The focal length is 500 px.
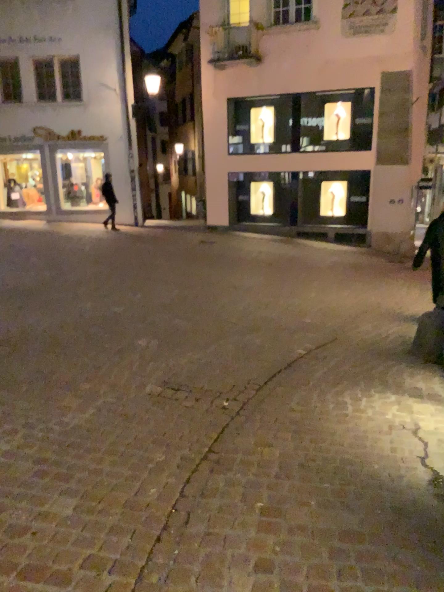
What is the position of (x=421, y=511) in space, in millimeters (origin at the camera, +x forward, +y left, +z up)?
(2102, -847, -939)

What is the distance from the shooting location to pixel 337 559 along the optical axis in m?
1.80

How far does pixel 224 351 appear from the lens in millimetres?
4426

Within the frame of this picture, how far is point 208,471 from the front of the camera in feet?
7.99

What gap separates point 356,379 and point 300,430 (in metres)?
1.09

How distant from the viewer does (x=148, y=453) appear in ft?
8.50

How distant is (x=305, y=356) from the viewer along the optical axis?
14.5ft

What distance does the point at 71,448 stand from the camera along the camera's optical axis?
258 centimetres

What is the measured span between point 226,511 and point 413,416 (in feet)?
5.08

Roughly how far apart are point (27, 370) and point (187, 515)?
2088 mm

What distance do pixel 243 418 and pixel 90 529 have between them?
4.28 feet

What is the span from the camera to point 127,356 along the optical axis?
13.5ft

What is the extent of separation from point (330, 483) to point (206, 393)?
133 centimetres

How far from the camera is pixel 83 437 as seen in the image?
2.71 metres

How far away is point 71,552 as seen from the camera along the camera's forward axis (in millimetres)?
1843

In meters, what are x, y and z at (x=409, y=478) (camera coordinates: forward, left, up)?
(2.36, -0.90, -0.90)

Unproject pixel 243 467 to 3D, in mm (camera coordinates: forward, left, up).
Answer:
(2480, -109, -888)
